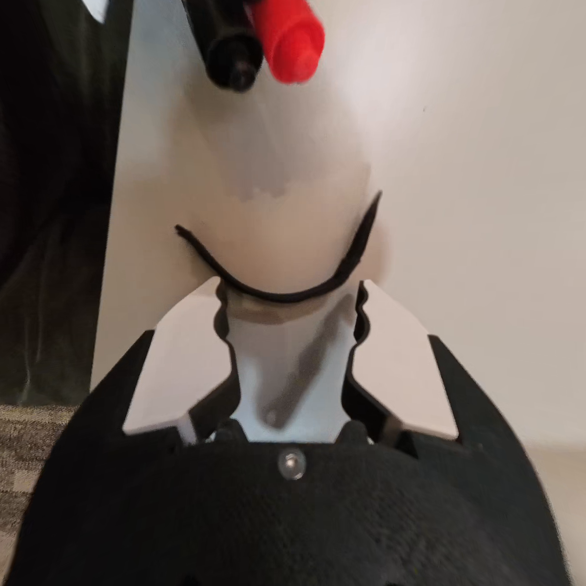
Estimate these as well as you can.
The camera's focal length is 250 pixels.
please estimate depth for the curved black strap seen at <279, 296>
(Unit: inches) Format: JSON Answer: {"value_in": 5.8}
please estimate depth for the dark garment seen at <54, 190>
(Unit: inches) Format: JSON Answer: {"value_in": 7.6}
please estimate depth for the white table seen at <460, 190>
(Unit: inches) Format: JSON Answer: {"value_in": 6.1}
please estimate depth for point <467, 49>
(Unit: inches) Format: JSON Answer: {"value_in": 5.8}
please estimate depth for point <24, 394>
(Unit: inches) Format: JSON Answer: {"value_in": 8.4}
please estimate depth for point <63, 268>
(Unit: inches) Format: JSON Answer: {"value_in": 7.9}
